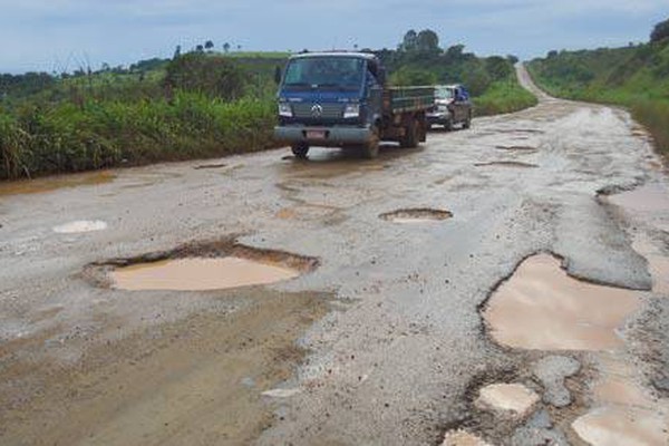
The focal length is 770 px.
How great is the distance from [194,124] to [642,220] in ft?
34.6

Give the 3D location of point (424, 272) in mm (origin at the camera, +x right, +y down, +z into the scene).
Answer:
(781, 432, 6715)

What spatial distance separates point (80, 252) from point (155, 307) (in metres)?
1.99

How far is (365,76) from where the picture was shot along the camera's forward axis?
15227 mm

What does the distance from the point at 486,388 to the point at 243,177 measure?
29.9 feet

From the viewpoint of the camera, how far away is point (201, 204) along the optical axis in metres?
9.98

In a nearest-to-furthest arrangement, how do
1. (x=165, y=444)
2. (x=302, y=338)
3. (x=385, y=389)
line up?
(x=165, y=444) → (x=385, y=389) → (x=302, y=338)

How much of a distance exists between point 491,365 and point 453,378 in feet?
1.21

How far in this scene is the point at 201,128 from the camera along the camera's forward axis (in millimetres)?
17344

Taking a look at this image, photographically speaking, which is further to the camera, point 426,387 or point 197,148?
point 197,148

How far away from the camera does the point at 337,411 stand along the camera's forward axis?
12.7 ft

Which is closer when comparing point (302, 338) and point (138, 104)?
point (302, 338)

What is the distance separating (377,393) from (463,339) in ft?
3.62

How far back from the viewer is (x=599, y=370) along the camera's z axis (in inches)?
181

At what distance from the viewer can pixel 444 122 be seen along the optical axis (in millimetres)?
27375

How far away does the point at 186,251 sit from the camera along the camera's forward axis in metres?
7.36

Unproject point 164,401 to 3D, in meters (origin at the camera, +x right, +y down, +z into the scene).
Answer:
(-0.88, 0.92, 3.98)

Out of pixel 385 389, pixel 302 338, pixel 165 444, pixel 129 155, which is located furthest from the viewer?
pixel 129 155

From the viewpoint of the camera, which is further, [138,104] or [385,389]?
[138,104]

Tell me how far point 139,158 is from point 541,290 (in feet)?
34.6

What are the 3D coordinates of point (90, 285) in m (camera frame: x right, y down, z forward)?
(-1.94, 0.50, 6.14)

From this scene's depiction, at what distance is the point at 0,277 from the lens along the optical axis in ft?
21.0

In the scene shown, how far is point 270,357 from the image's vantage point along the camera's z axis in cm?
464
